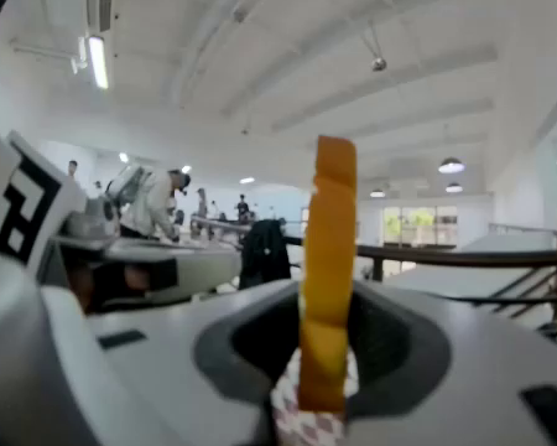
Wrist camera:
Operator: Which is nearest the camera out of the surface at (246, 98) and the surface at (400, 29)?
Robot: the surface at (400, 29)
Operator: Of the surface at (225, 82) and the surface at (399, 69), which one is farther from the camera?
Robot: the surface at (225, 82)
Operator: Where along the depth axis is the spot near (329, 249), counting from the camera?
Robot: 0.08 m
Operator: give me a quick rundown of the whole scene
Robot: A wrist or gripper camera looks out over a large white indoor space with ceiling beams and hanging lamps. An orange-yellow strip stands upright close to the lens, with blurry dark and grey gripper parts around it. Several people are in the background on the left, near a dark railing, and there are bright windows on the right.
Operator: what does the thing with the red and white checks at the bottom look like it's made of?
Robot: Paper or fabric, hard to tell
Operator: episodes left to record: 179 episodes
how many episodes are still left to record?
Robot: There are 179 episodes left to record.
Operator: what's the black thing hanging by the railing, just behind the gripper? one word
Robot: Backpack
